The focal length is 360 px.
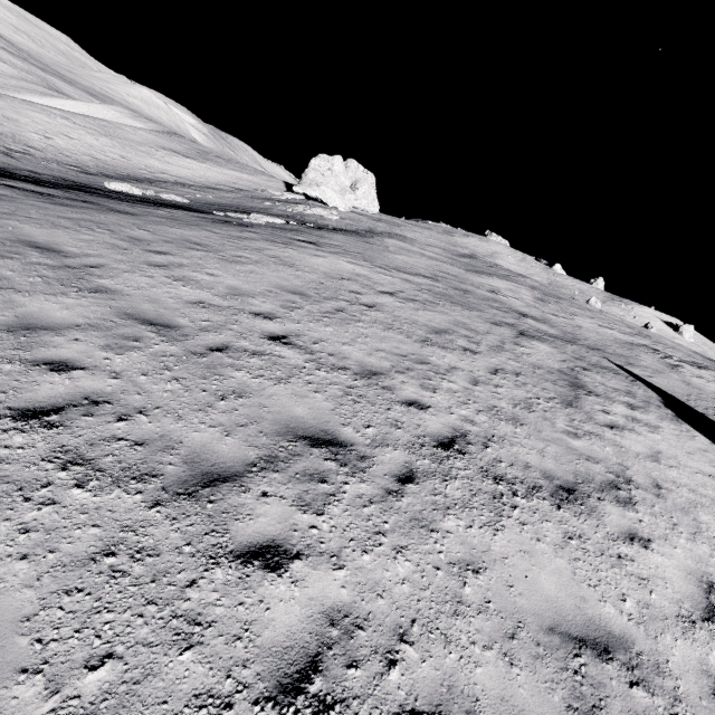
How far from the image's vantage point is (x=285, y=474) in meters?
4.69

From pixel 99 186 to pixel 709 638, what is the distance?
29.8 meters

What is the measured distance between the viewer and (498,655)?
361 centimetres

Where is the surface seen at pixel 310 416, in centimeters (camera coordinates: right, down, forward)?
(-78, 96, 586)

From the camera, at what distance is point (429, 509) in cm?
497

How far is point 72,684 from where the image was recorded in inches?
98.8

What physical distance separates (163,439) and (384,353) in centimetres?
528

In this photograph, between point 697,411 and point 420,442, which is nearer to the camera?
point 420,442

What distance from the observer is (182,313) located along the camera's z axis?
7.48m

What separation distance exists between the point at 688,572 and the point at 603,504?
1.32 meters

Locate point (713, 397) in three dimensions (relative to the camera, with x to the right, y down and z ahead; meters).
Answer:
(15.55, 1.73, 15.62)

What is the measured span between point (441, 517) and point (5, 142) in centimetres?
4293

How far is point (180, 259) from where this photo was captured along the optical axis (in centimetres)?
993

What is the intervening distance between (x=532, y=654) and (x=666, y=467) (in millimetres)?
6971

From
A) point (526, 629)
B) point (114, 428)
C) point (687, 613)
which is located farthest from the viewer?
point (687, 613)

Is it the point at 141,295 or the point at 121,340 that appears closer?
the point at 121,340

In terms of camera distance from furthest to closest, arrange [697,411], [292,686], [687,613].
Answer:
[697,411] → [687,613] → [292,686]

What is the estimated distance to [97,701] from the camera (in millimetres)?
2482

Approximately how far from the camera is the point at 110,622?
2.86 meters

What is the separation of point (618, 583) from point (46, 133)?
5265 cm

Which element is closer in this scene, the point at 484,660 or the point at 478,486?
the point at 484,660

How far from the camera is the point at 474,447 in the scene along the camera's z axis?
21.4 ft

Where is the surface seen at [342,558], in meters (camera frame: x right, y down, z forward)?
(-0.17, 2.22, 3.96)
